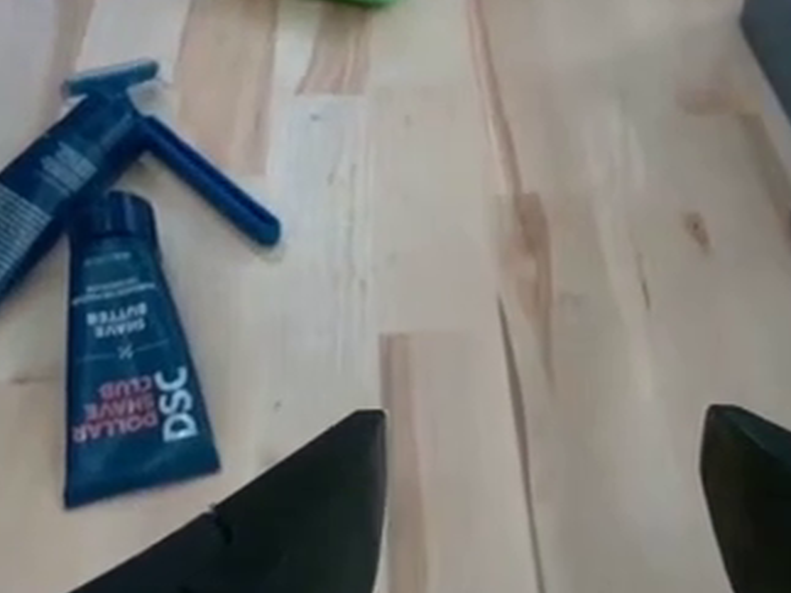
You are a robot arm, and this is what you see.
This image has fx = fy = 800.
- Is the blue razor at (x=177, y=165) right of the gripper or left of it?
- Left.
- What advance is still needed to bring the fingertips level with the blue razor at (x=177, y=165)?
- 21.8 cm.
